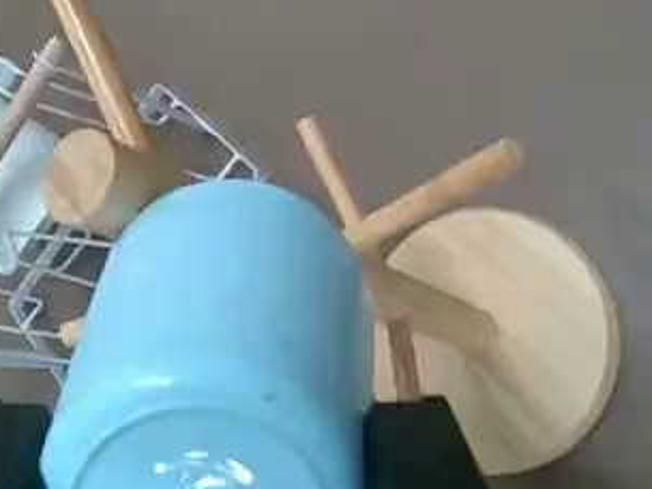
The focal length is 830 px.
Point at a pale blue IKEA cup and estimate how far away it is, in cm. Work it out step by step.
Position in the image: (200, 462)
Edge pixels: (59, 407), (361, 423)
Size in pixels = sqrt((361 - 59)^2 + (423 - 407)^2) = 302 px
Real size ≈ 4.6 cm
Depth = focal length * real size / size in pixels = 830 * 4.6 / 302 = 12.6 cm
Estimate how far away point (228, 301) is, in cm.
13.2
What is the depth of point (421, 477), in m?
0.114
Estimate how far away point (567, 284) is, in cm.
46.2
